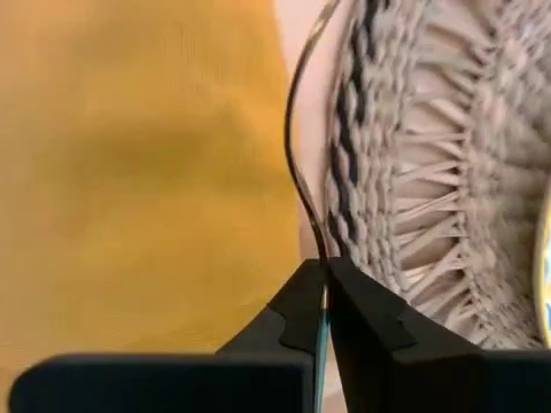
How far back from the lens is the surface at (x=457, y=260)?
=> 16.6 cm
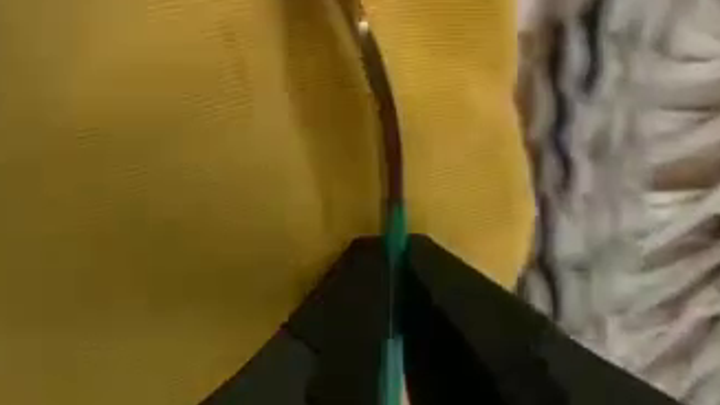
How far back from the lens is the surface at (x=476, y=93)?
=> 10.9 cm
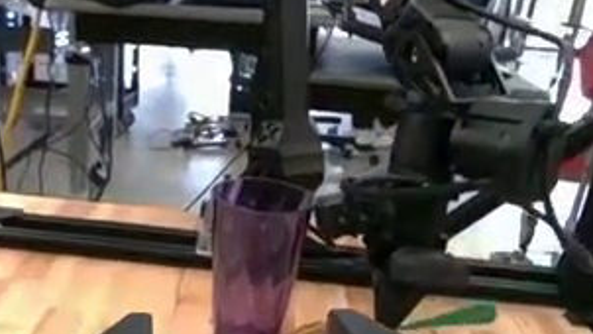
How far back from the lens is the surface at (x=156, y=91)?
=> 477.2 cm
